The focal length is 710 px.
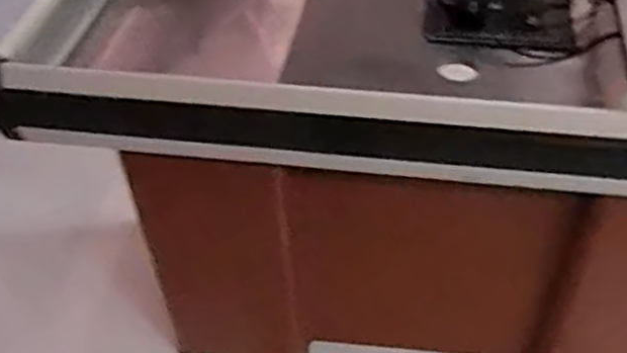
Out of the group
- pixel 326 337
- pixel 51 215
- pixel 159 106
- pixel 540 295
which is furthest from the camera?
pixel 51 215

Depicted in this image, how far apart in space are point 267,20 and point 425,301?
0.695m

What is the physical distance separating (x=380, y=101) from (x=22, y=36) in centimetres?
68.3

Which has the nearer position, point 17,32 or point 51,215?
point 17,32

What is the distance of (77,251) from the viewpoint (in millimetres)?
2048

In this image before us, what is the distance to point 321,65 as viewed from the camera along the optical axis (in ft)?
4.718

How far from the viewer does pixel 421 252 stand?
147.6 centimetres

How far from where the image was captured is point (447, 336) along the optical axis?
4.977 ft

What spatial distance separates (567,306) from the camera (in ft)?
4.478

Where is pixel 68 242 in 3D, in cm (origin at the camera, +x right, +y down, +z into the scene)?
(-69.8, 18.9, 204.4)

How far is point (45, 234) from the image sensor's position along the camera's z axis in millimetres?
2062

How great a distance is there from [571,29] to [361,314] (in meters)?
0.748

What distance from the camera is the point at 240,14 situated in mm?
1543

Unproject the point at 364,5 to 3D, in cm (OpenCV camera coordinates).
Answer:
(10.0, -33.1, 138.3)

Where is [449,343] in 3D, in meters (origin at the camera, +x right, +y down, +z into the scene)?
(0.295, 0.361, 1.520)

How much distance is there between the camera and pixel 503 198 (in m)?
1.326

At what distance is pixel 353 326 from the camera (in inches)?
61.36

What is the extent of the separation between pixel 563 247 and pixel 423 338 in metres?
0.389

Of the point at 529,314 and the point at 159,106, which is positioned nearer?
the point at 159,106

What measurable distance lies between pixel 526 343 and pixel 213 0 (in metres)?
0.977

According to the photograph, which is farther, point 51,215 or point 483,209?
point 51,215

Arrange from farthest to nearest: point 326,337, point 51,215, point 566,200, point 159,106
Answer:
point 51,215 > point 326,337 > point 566,200 > point 159,106

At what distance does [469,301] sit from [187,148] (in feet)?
2.348
